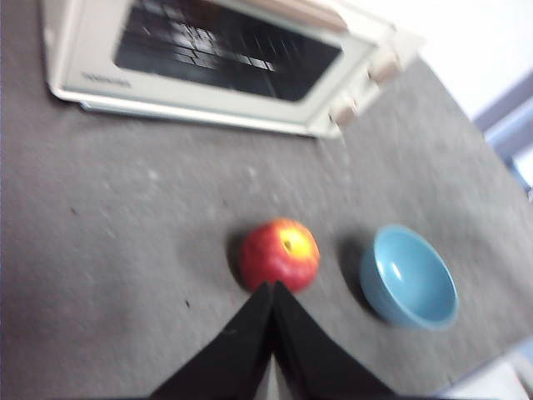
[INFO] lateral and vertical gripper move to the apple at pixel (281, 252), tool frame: 0.006 metres right; 0.089 metres down.
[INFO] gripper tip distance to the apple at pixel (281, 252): 0.211 metres.
